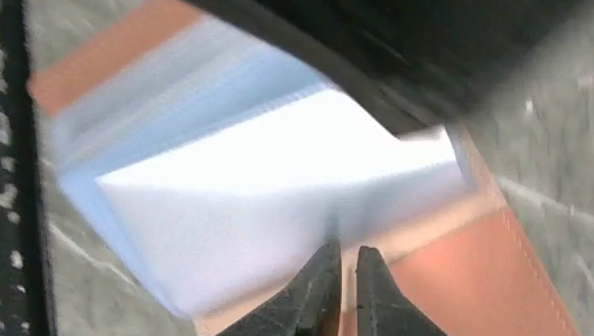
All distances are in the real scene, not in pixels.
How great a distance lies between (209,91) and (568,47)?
101 mm

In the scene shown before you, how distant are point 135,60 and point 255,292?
7.3 cm

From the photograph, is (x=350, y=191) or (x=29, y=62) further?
(x=29, y=62)

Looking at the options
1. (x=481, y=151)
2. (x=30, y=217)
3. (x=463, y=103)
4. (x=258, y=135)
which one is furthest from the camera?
(x=30, y=217)

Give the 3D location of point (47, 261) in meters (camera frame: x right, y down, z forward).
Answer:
(-0.080, 0.031, 0.193)

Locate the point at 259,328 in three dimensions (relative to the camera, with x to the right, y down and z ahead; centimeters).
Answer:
(-0.6, 2.5, 8.8)

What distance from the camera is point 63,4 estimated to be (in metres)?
0.172

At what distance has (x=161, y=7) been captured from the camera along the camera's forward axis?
16.7 centimetres

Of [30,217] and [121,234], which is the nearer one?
[121,234]

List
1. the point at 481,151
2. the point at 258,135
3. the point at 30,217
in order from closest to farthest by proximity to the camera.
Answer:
the point at 258,135, the point at 481,151, the point at 30,217

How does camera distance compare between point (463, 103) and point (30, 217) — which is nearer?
point (463, 103)

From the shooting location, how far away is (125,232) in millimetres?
157

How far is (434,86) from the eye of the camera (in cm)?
6.6

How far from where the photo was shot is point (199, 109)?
0.148 metres

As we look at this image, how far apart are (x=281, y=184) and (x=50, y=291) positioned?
0.098 meters

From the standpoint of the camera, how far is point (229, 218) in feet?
0.501

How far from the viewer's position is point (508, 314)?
5.91 inches

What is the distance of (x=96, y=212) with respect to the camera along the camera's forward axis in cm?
15.6

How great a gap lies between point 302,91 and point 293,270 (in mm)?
52

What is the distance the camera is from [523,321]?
0.485ft

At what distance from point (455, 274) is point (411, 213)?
0.022 m

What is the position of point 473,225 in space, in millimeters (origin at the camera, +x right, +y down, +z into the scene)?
(52, 17, 160)
